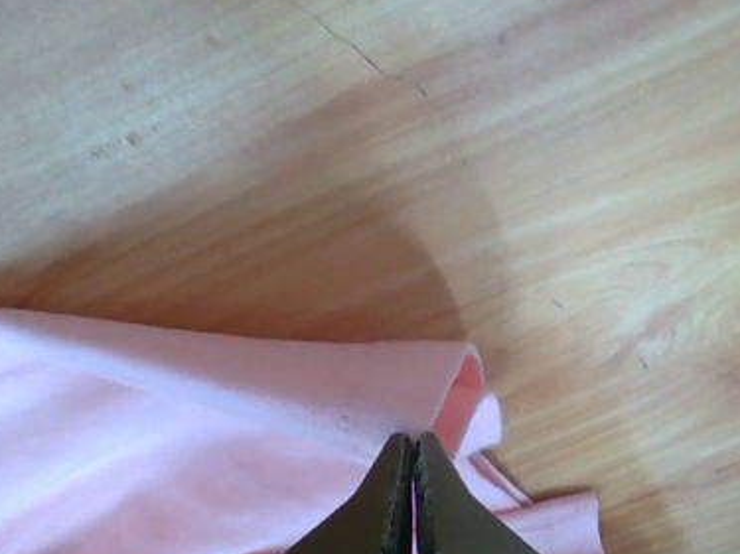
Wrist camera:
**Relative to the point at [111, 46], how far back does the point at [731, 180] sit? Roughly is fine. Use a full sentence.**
From the viewpoint, the point at [731, 180] is farther than the point at [111, 46] by approximately 1 inch.

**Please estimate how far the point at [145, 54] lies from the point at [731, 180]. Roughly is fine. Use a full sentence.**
The vector from the point at [145, 54] to the point at [731, 180] has a length of 6 inches.

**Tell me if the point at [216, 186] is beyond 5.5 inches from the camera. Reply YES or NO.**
YES

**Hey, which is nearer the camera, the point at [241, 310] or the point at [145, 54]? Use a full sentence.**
Between the point at [241, 310] and the point at [145, 54], the one more in the foreground is the point at [145, 54].

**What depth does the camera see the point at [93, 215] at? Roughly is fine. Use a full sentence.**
Looking through the camera, the point at [93, 215] is about 7 inches away.

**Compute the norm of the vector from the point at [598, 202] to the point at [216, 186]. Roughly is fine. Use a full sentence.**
The direct distance between the point at [598, 202] and the point at [216, 186] works out to 4 inches.

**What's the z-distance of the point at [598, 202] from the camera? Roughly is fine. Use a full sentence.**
The distance from the camera to the point at [598, 202] is 8 inches.

